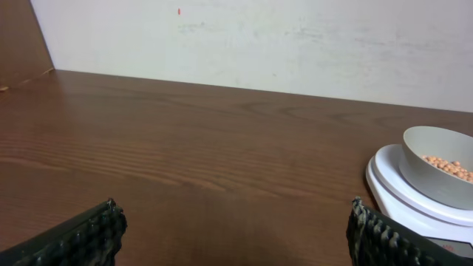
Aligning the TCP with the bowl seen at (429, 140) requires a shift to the right.
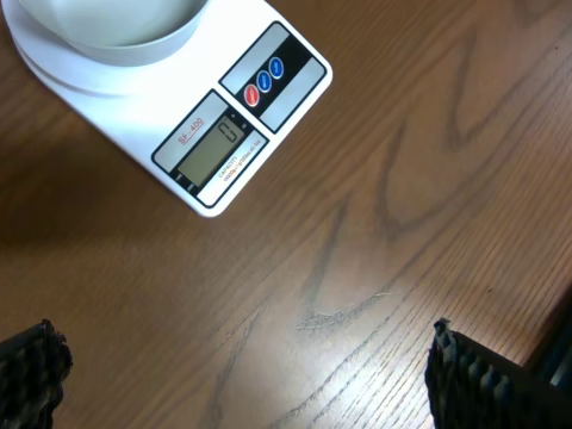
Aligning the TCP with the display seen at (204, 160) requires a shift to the left.
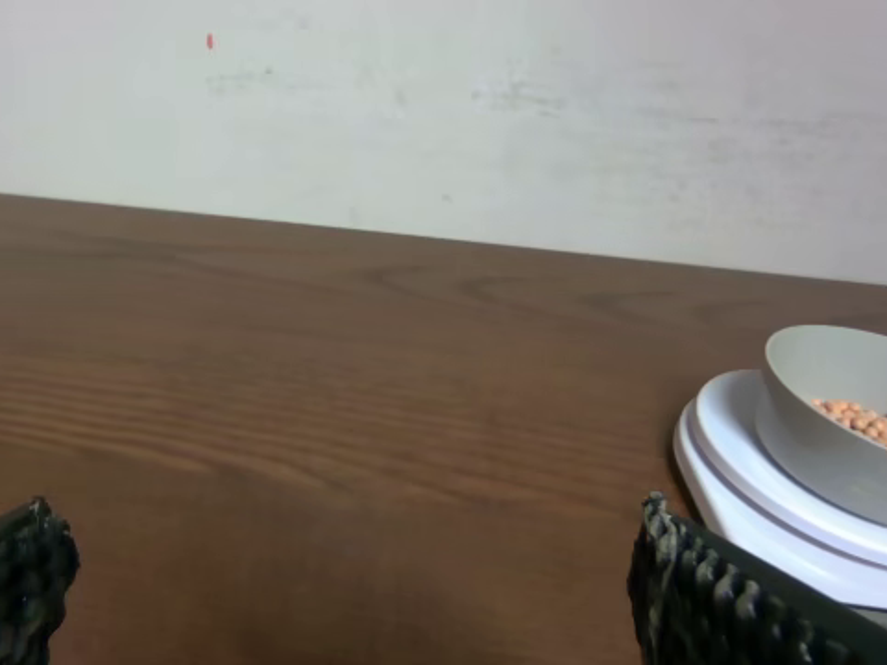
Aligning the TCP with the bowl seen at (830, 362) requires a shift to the right.
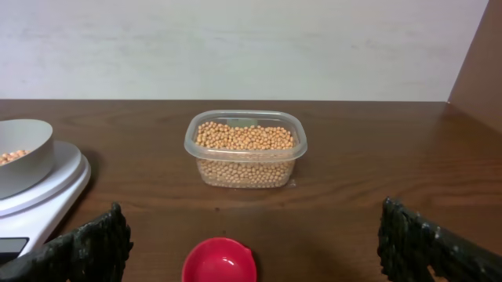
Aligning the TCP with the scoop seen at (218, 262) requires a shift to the left.
